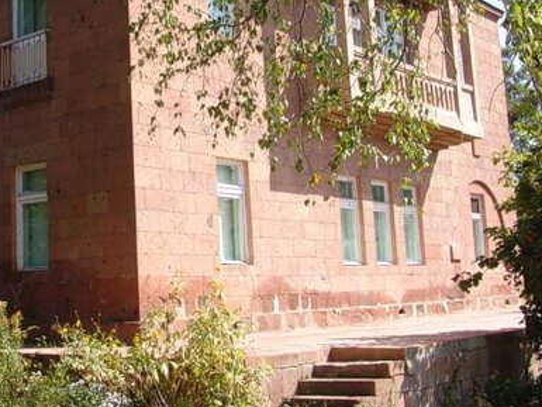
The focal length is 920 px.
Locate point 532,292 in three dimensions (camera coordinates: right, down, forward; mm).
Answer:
(2983, 1000, 11185)

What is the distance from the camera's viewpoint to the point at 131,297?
1159cm

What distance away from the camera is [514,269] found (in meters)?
11.3

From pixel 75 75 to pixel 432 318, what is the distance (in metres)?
7.77

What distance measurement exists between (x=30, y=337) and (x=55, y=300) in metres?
0.58

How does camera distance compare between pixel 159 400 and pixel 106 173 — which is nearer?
pixel 159 400

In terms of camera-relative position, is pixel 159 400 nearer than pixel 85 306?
Yes

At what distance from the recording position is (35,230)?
13.0 m

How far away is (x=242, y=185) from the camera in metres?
13.6

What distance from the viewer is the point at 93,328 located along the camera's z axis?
11685mm

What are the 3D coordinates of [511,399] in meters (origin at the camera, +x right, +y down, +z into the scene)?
(2.71, 2.21, 11.16)

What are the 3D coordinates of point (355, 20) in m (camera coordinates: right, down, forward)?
(1.50, -3.25, 16.48)

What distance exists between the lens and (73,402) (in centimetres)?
832

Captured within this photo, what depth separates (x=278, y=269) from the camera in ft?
45.6

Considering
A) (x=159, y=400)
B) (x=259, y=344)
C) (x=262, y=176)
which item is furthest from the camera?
(x=262, y=176)

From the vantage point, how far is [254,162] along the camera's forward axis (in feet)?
44.8

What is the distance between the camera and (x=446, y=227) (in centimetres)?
1881

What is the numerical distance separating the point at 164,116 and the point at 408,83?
4.90 meters

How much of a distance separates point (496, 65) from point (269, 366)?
1517 cm

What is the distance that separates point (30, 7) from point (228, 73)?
3.20 metres

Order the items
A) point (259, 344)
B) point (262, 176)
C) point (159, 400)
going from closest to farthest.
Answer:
point (159, 400) → point (259, 344) → point (262, 176)

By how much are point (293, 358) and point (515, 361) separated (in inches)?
147
